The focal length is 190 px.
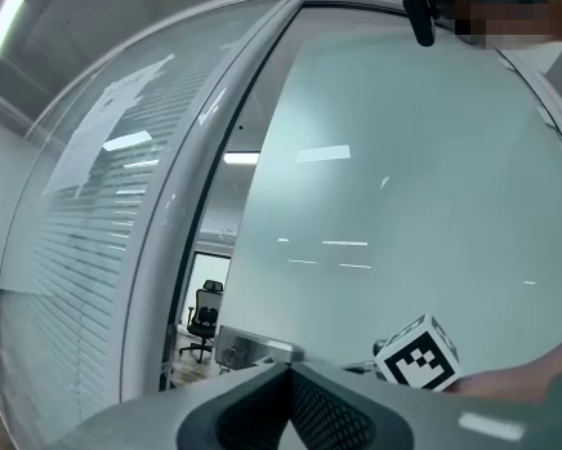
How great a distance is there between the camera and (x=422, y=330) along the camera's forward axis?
0.135 meters

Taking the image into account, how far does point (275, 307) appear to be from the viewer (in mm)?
308

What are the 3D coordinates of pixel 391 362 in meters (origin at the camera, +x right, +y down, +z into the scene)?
(0.100, 0.119, 0.133)

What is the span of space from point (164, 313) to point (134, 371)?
2.92 inches

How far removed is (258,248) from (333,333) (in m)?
0.201

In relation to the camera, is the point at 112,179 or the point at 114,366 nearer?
the point at 114,366

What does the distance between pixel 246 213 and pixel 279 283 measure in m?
0.163

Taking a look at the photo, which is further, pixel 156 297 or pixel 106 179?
pixel 106 179

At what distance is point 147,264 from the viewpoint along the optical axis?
0.179 meters

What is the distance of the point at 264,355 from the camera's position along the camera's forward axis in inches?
10.34

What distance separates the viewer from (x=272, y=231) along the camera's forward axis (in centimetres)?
36.9

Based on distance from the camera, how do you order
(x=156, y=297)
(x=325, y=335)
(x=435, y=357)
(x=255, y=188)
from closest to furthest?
(x=435, y=357), (x=156, y=297), (x=325, y=335), (x=255, y=188)

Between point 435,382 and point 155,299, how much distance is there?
283 millimetres

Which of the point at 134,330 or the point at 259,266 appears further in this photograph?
the point at 259,266

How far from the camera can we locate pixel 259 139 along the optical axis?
287.8 centimetres

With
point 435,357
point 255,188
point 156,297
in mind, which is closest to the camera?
point 435,357

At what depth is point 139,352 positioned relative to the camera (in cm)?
14.8

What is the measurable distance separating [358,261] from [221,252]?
368.5cm

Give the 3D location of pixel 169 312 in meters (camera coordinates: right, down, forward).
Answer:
(-0.121, 0.090, 0.178)

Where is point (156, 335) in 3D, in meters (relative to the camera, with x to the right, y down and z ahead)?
(-0.132, 0.111, 0.162)

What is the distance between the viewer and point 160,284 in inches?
7.01

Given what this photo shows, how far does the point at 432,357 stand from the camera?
4.71 inches

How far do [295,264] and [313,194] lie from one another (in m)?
0.143
